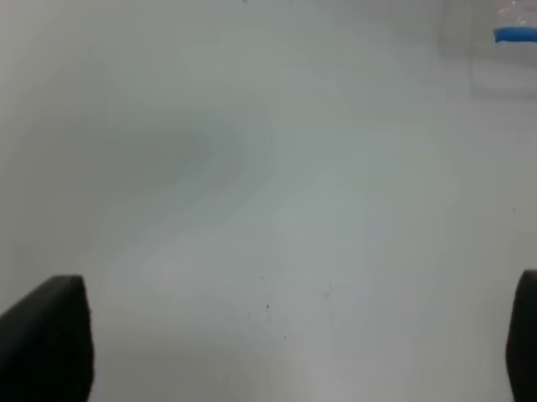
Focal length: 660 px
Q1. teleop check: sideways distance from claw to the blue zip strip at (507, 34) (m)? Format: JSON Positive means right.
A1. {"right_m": 0.093}

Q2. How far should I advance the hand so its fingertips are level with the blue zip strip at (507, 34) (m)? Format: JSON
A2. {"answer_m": 0.179}

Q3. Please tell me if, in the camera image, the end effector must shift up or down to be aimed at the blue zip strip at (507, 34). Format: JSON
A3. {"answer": "up"}

